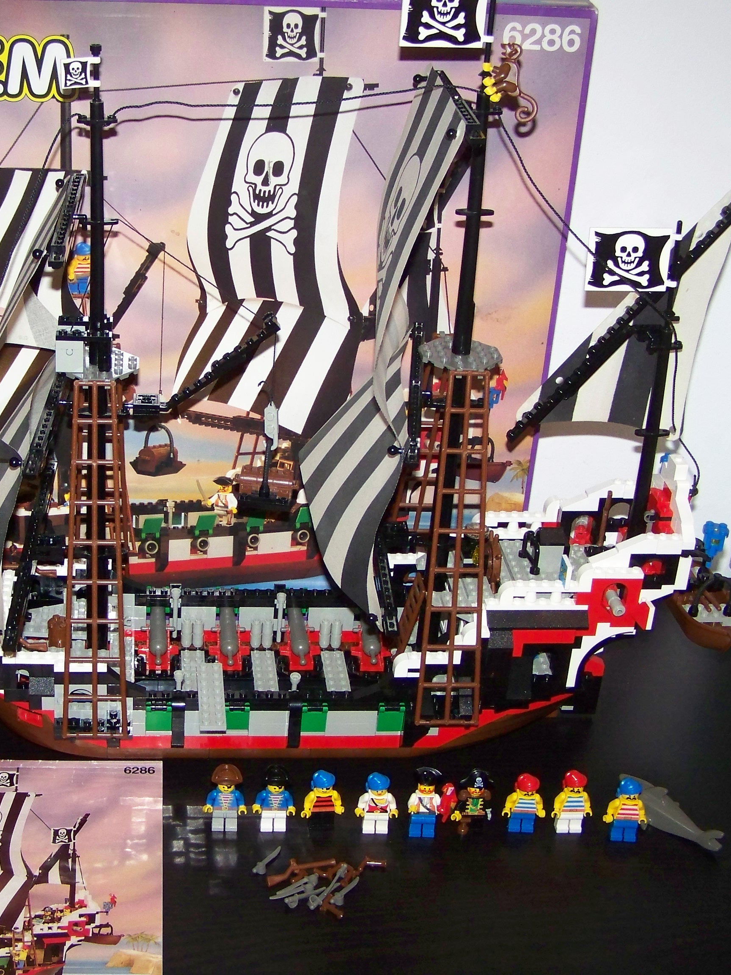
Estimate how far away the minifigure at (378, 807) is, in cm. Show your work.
Endpoints: (376, 772), (376, 834)
True span ≈ 3.7 cm
Span in the image = 834 − 772 = 62 px
Focal length ≈ 1430 px
Distance from the camera = focal length × true span / span in the image = 1430 × 3.7 / 62 = 85.3 cm
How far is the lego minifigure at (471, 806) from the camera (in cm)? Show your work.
Endpoints: (480, 769), (459, 835)
True span ≈ 4.1 cm
Span in the image = √((480 − 459)² + (835 − 769)²) = 69 px
Distance from the camera = focal length × true span / span in the image = 1430 × 4.1 / 69 = 85.0 cm
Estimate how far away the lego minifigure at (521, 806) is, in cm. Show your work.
Endpoints: (524, 772), (524, 833)
True span ≈ 3.7 cm
Span in the image = 833 − 772 = 61 px
Distance from the camera = focal length × true span / span in the image = 1430 × 3.7 / 61 = 86.7 cm
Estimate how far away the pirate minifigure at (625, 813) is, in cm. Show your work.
Endpoints: (623, 776), (632, 842)
True span ≈ 4.0 cm
Span in the image = √((632 − 623)² + (842 − 776)²) = 67 px
Distance from the camera = focal length × true span / span in the image = 1430 × 4.0 / 67 = 85.4 cm
